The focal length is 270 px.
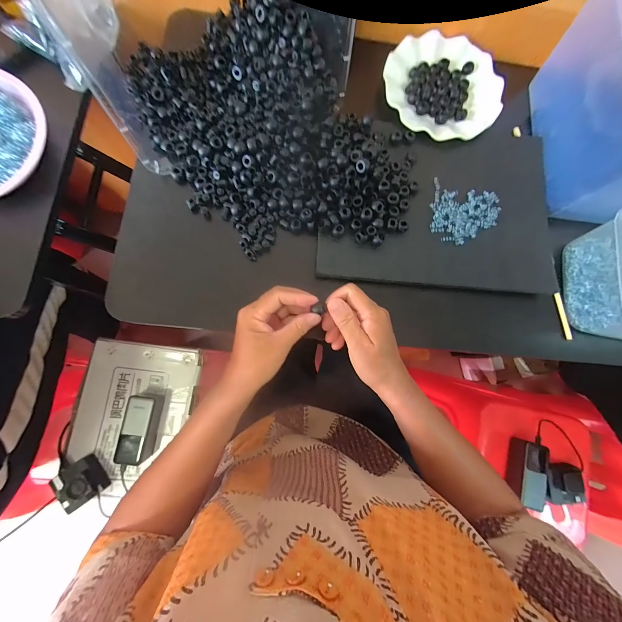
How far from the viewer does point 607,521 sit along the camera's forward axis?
2.688 feet

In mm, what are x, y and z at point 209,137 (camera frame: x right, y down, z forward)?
(-134, -229, 359)

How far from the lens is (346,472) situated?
284 millimetres

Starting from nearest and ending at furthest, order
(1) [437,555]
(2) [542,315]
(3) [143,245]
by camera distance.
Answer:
(1) [437,555], (3) [143,245], (2) [542,315]

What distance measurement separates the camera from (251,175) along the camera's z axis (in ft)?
1.18

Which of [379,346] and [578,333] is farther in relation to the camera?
[578,333]

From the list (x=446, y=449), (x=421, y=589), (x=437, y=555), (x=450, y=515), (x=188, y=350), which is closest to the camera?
(x=421, y=589)

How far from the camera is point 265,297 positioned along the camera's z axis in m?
0.29

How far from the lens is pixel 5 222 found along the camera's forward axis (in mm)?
375

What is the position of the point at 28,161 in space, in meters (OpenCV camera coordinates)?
(-0.349, -0.185, 0.335)

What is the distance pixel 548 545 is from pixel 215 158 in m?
0.55

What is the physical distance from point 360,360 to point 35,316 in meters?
0.65

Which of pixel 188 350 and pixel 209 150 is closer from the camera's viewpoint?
pixel 209 150

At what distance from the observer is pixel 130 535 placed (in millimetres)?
258

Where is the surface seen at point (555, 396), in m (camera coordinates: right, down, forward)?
(0.983, 0.345, 1.091)

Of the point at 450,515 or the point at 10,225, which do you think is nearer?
the point at 450,515

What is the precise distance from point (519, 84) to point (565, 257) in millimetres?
322

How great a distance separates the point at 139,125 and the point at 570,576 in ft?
2.17

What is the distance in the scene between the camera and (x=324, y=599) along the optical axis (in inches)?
6.77

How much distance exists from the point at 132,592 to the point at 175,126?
501mm

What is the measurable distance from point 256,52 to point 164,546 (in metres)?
0.60

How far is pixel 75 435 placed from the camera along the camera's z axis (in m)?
0.58

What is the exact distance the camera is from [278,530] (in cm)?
22.2
